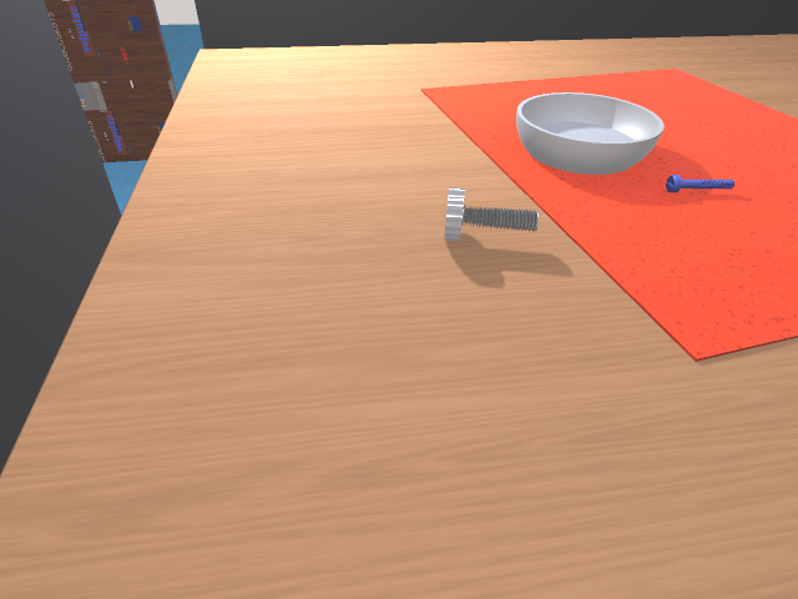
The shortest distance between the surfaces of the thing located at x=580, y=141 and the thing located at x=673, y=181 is 23 millimetres.
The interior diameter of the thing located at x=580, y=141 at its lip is 94 millimetres.
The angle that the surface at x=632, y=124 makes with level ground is 71°.
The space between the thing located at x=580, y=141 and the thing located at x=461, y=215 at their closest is 83 millimetres.
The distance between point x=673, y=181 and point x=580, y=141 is 64 millimetres.
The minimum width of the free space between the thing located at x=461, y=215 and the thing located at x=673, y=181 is 112 millimetres.
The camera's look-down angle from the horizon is 39°.
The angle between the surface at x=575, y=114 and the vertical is 23°.
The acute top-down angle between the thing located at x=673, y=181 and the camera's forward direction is 88°.
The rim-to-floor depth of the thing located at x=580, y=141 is 20 millimetres.
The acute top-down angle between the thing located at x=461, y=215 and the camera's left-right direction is 7°.
